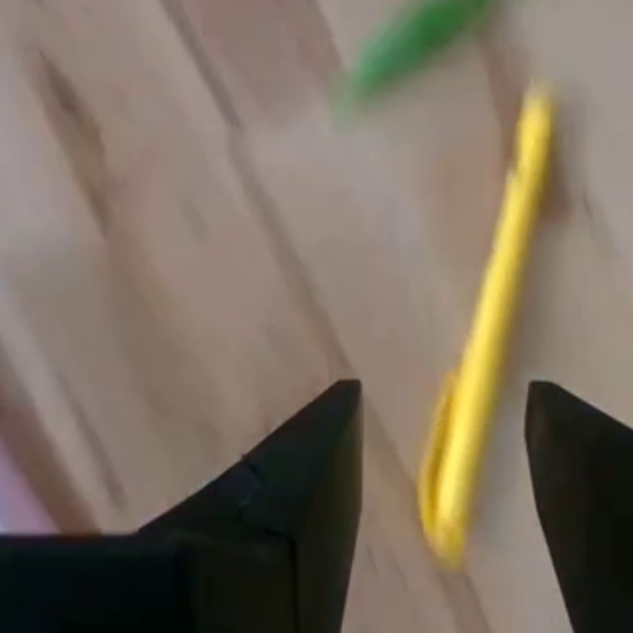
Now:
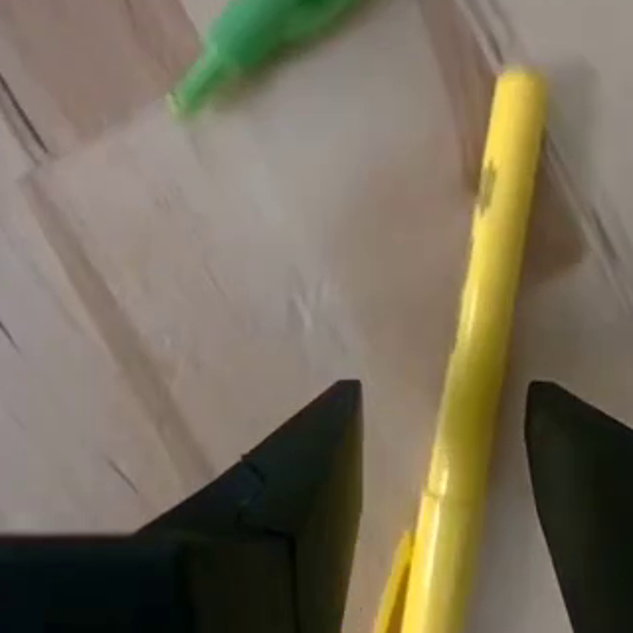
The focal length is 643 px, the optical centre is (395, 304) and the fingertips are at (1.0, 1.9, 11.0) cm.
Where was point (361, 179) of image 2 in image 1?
[438, 158]
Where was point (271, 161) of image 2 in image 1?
[386, 142]
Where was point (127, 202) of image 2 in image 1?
[294, 166]
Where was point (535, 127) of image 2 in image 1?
[547, 137]
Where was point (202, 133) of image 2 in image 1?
[345, 125]
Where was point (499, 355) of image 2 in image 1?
[515, 298]
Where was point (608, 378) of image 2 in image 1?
[583, 301]
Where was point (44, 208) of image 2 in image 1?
[240, 164]
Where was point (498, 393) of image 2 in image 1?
[513, 323]
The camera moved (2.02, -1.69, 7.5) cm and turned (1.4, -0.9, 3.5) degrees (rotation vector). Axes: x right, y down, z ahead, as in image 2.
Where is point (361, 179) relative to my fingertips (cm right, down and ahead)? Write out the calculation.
Match in image 1: (438, 158)
Lens distortion: small
Without the rotation = (438, 158) rotated by (-1.4, 0.9, -3.5) degrees = (439, 172)
Disparity in x = 439 − 361 = 78 px
Pixels from centre = 439 − 395 = 44 px
Depth = (focal length × move right − pixels from centre × move ahead) / disparity = (643 × 2.02 − 44 × 7.5) / 78 = (1298.86 − 330) / 78 = 968.86 / 78 = 12.4 cm
Right of the camera = (x − centre x) × depth / focal length = (361 − 395) × 12.4 / 643 = -0.7 cm
Down from the camera = (y − centre y) × depth / focal length = (179 − 304) × 12.4 / 643 = -2.4 cm
Offset = (right, down, depth) − fingertips = (-0.7, -2.4, 12.4) − (1.0, 1.9, 11.0) = (-1.7, -4.3, 1.4) cm
Would the fingertips close on that exact spot? no
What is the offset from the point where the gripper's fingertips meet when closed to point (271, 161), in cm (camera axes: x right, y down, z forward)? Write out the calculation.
Match in image 1: (386, 142)
Lens distortion: small
Without the rotation = (386, 142) rotated by (-1.4, 0.9, -3.5) degrees = (387, 159)
Disparity in x = 387 − 271 = 116 px
Pixels from centre = 387 − 395 = -8 px
Depth = (focal length × move right − pixels from centre × move ahead) / disparity = (643 × 2.02 − (-8) × 7.5) / 116 = (1298.86 − (-60)) / 116 = 1358.86 / 116 = 11.7 cm
Right of the camera = (x − centre x) × depth / focal length = (271 − 395) × 11.7 / 643 = -2.3 cm
Down from the camera = (y − centre y) × depth / focal length = (161 − 304) × 11.7 / 643 = -2.6 cm
Offset = (right, down, depth) − fingertips = (-2.3, -2.6, 11.7) − (1.0, 1.9, 11.0) = (-3.3, -4.5, 0.7) cm
Would the fingertips close on that exact spot? no
